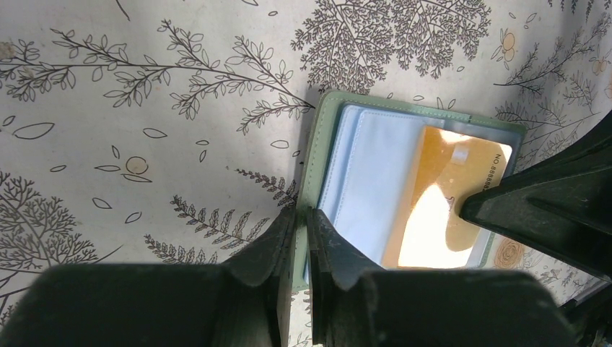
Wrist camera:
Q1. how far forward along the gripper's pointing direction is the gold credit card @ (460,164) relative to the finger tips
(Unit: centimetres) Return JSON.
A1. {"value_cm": 3.8}

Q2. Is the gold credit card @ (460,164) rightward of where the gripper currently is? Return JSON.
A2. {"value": true}

